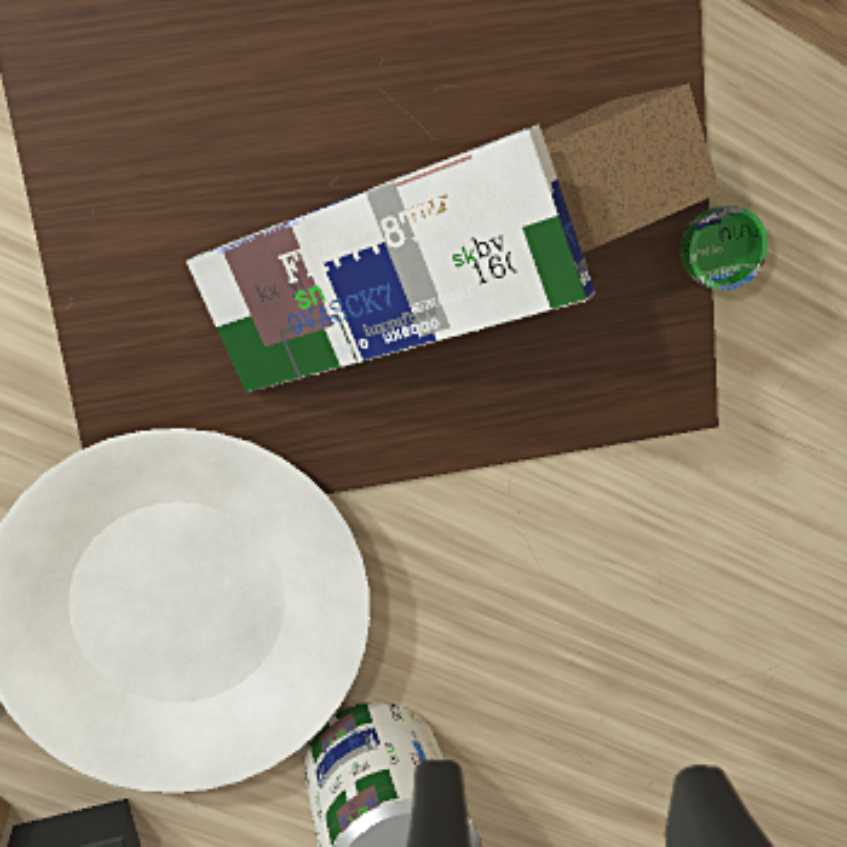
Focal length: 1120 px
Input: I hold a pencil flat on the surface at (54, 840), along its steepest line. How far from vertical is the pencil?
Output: Approximately 1 degree.
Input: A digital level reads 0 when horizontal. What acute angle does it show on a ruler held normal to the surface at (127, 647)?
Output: Approximately 90 degrees.
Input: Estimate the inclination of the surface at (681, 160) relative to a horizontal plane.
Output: Approximately 0 degrees.
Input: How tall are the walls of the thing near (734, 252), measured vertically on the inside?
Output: Approximately 1.3cm.
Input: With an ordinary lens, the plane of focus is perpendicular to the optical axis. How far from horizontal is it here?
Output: Approximately 16 degrees.
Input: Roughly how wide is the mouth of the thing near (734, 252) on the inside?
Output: Approximately 3.4cm.
